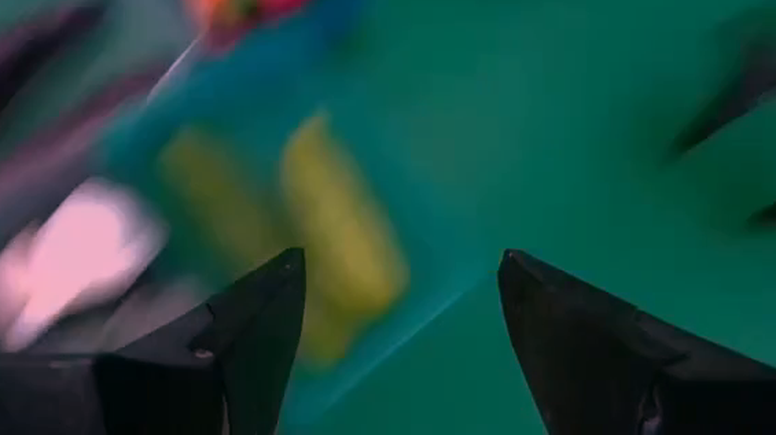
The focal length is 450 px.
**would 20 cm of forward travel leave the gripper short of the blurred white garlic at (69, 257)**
nope

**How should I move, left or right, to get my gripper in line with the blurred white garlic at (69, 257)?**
left

